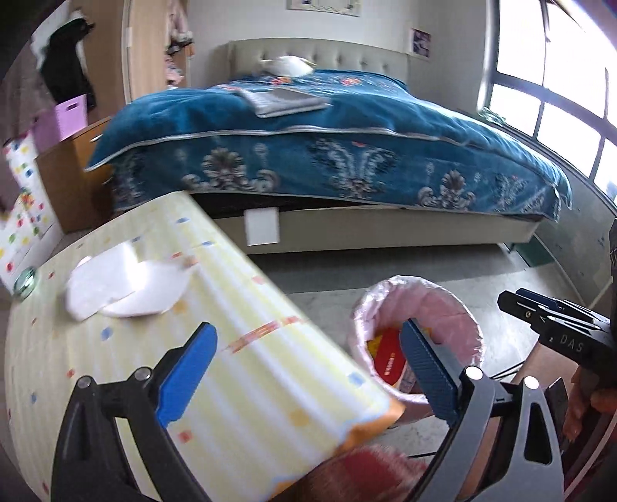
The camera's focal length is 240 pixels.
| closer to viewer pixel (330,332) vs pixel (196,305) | pixel (196,305) |
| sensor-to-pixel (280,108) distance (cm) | 37.7 |
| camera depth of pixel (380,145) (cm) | 46.4 |
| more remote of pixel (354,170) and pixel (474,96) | pixel (474,96) |
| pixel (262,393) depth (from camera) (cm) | 16.0 |
